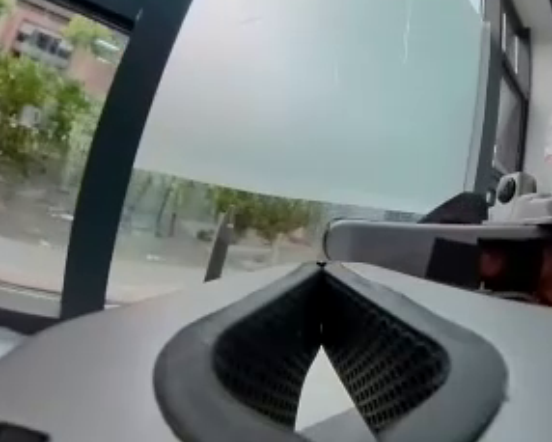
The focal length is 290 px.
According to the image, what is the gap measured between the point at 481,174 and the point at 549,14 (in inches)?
66.99

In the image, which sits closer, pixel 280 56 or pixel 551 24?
pixel 280 56

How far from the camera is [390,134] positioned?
0.969 metres

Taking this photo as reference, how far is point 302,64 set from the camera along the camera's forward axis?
701mm

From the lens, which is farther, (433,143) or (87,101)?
(433,143)

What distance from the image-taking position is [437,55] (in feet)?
3.317

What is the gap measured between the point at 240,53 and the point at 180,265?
21.16 inches

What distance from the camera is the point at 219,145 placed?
0.668 m

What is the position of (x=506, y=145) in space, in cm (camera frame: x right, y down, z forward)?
(157.5, -41.3, 159.1)

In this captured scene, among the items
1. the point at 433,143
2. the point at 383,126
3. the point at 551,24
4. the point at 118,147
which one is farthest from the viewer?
the point at 551,24

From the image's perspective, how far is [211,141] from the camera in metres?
0.655

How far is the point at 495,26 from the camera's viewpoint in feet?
3.937

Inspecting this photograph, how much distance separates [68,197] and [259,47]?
1.772 feet

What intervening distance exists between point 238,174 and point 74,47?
455 millimetres

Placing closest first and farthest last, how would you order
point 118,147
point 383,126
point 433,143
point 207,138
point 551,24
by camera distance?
point 118,147
point 207,138
point 383,126
point 433,143
point 551,24

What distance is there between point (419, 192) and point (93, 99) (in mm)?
1192

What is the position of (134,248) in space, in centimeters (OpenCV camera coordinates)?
(-31.8, 7.2, 66.4)

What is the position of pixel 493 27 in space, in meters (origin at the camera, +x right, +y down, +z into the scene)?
(1.351, -1.104, 1.212)

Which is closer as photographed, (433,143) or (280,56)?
(280,56)

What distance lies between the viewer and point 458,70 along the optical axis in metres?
1.132

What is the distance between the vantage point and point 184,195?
0.683 metres

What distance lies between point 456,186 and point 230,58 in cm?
131.1

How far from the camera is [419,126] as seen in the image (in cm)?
105.4
